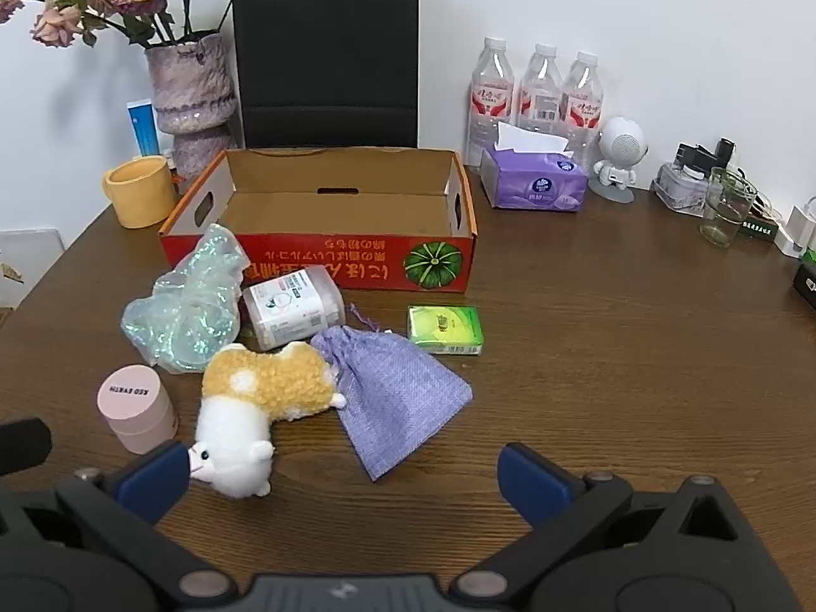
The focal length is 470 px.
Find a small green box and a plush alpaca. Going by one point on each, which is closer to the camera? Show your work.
Small green box: pixel (441, 329), depth ≈ 42.0 cm
Plush alpaca: pixel (250, 389), depth ≈ 33.7 cm
Compare the depths: 33.7 < 42.0
Answer: plush alpaca
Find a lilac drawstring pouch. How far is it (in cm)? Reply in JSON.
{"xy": [399, 395], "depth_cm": 34.4}
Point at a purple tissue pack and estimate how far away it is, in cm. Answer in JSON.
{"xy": [516, 179], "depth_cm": 58.2}
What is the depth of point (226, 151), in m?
0.625
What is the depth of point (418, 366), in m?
0.352
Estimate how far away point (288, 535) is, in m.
0.308
